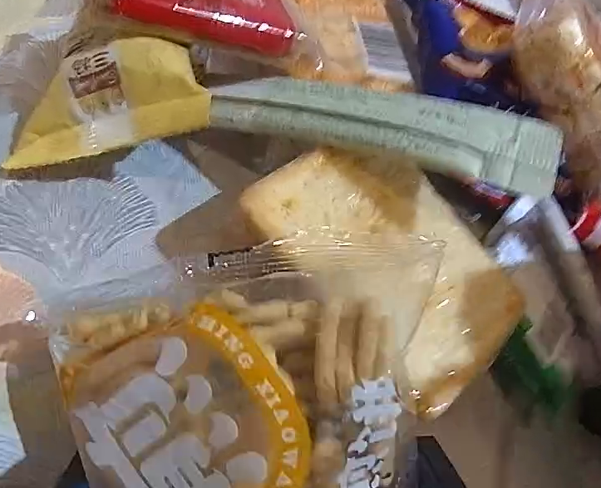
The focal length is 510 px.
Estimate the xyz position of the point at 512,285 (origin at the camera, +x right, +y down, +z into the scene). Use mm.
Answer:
(63, 11, 142)

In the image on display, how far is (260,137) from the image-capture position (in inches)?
7.12

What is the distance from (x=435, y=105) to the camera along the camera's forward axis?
130 mm

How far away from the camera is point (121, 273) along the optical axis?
143mm

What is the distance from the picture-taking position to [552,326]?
0.160 m

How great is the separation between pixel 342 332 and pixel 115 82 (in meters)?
0.090

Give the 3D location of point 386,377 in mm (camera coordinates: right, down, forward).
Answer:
(17, 26, 99)

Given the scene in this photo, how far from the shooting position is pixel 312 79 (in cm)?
15.5

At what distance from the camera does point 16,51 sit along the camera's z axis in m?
0.166

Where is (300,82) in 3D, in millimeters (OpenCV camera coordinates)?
(1, -48, 147)

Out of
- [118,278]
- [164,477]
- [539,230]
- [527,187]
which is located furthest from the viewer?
[539,230]

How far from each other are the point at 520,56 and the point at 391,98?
0.261 ft

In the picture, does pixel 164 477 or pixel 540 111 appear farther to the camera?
pixel 540 111

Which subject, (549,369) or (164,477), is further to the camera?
(549,369)

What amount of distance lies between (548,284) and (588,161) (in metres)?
0.058

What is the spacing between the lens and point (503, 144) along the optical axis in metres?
0.121

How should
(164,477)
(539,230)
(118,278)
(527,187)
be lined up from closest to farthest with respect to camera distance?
(164,477) < (527,187) < (118,278) < (539,230)

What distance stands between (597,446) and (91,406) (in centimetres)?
18.8

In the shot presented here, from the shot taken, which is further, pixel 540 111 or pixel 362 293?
pixel 540 111

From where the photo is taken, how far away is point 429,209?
0.143 m

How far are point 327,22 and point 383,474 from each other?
0.482 ft

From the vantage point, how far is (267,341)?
0.311 ft

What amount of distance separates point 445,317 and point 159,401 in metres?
0.076
